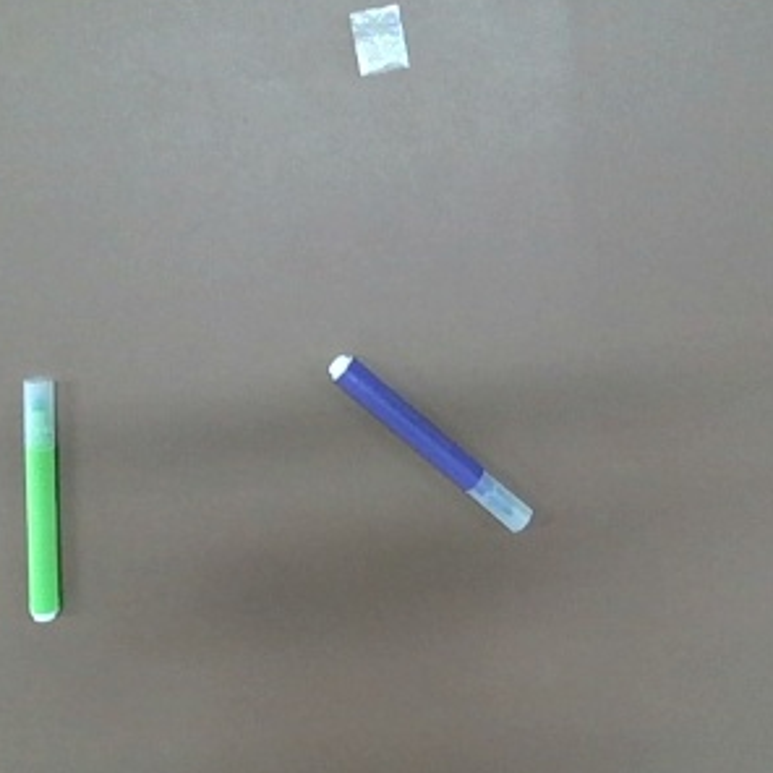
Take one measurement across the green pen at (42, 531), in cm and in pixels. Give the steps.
True size ~ 13.2 cm
Edge pixels: (38, 379), (45, 619)
Size in pixels = sqrt((45 - 38)**2 + (619 - 379)**2) = 240 px
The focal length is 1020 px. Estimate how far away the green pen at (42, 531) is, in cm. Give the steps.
Depth = focal length * true size / size in pixels = 1020 * 13.2 / 240 = 56.1 cm
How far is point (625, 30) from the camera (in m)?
0.487
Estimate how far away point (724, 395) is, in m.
0.528
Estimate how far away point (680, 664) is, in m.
0.562
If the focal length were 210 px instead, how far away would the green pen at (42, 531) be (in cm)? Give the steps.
Depth = focal length * true size / size in pixels = 210 * 13.2 / 240 = 11.6 cm
